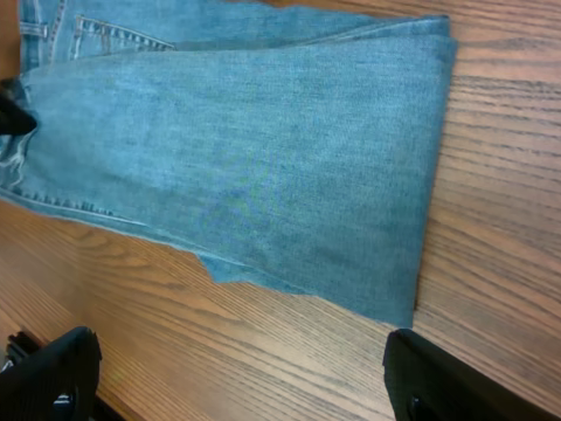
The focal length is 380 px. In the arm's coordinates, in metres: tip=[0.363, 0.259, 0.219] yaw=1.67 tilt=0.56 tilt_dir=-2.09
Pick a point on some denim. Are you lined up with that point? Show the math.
Denim: pixel (233, 142)
Going straight down, the gripper lands at: (374, 224)
Error right in the picture ≈ -0.125 m
Error up in the picture ≈ 0.065 m
Picture right, in the arm's axes = (cos(yaw), sin(yaw)) = (cos(1.67), sin(1.67)) = (-0.099, 0.995)
Picture up, in the arm's axes = (-sin(yaw), cos(yaw)) = (-0.995, -0.099)
Move = error right × picture right + error up × picture up = -0.125 × (-0.099, 0.995) + 0.065 × (-0.995, -0.099) = (-0.052, -0.131) m
Target = tip + move = (0.363, 0.259) + (-0.052, -0.131) = (0.311, 0.128) m
Length of the move = √((-0.052)² + (-0.131)²) = 0.141 m
Lined up (within 0.02 m)? 0.141 ≥ 0.02, so no
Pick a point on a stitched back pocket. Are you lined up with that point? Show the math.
Stitched back pocket: pixel (102, 39)
Going straight down, the gripper lands at: (374, 224)
Error right in the picture ≈ -0.282 m
Error up in the picture ≈ 0.177 m
Picture right, in the arm's axes = (cos(yaw), sin(yaw)) = (cos(1.67), sin(1.67)) = (-0.099, 0.995)
Picture up, in the arm's axes = (-sin(yaw), cos(yaw)) = (-0.995, -0.099)
Move = error right × picture right + error up × picture up = -0.282 × (-0.099, 0.995) + 0.177 × (-0.995, -0.099) = (-0.148, -0.298) m
Target = tip + move = (0.363, 0.259) + (-0.148, -0.298) = (0.215, -0.039) m
Length of the move = √((-0.148)² + (-0.298)²) = 0.333 m
Lined up (within 0.02 m)? 0.333 ≥ 0.02, so no
